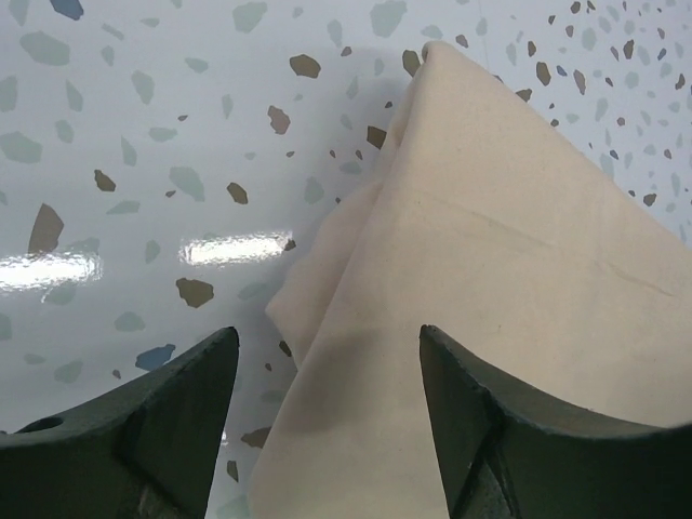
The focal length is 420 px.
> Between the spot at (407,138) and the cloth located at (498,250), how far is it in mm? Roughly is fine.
The distance is about 73 mm.
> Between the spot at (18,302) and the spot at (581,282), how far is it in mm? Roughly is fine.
The distance is about 288 mm.
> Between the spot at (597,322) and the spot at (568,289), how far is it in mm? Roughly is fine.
The distance is about 33 mm.
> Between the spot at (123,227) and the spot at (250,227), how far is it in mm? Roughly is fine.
The distance is about 63 mm.
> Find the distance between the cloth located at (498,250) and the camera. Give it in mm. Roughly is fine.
Maybe 213 mm.
